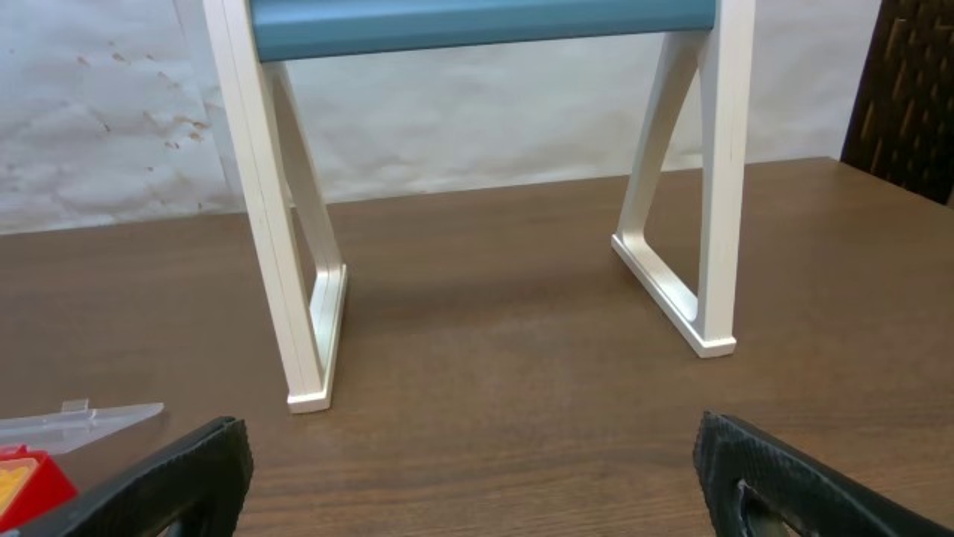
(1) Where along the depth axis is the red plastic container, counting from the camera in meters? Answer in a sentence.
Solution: The red plastic container lies at roughly 0.229 metres from the camera.
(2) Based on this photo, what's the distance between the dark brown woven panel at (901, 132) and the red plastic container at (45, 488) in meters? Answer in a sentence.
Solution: Measured in 3D, the distance from the dark brown woven panel at (901, 132) to the red plastic container at (45, 488) is 0.973 metres.
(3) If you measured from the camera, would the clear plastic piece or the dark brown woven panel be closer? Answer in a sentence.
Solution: Comparing the clear plastic piece and the dark brown woven panel, the smaller distance from the camera belongs to the clear plastic piece.
